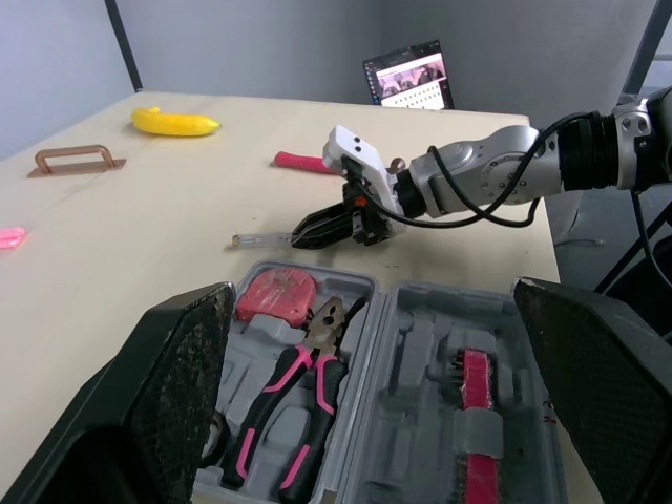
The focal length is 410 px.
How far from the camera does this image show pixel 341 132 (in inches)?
13.45

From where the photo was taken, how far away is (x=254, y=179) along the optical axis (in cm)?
52.6

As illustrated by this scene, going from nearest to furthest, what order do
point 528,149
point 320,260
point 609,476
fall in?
point 609,476 → point 528,149 → point 320,260

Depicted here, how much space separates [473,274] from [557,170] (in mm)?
110

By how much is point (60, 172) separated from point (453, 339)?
1.894ft

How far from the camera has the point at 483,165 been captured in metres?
0.327

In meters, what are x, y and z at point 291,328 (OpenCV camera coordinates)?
(-0.037, 0.053, 0.312)

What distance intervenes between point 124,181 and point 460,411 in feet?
1.636

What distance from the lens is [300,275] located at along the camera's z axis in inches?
13.81

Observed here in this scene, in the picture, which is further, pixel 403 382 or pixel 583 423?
pixel 403 382

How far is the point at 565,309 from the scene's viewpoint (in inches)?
3.21

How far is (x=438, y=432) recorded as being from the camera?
0.252m

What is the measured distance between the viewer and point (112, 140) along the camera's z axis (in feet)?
2.156

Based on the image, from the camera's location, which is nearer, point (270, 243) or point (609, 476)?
point (609, 476)

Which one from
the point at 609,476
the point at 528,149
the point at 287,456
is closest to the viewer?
the point at 609,476

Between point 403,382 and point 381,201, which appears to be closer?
point 403,382

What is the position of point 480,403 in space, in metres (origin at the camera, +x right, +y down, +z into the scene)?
(0.087, 0.090, 0.256)

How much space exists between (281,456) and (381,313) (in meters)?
0.126

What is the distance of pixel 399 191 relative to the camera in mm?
369

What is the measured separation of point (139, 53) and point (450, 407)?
3.125ft

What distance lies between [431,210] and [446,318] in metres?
0.103

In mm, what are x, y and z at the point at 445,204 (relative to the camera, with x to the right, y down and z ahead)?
(93, -48, 364)

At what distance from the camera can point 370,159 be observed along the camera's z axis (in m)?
0.345
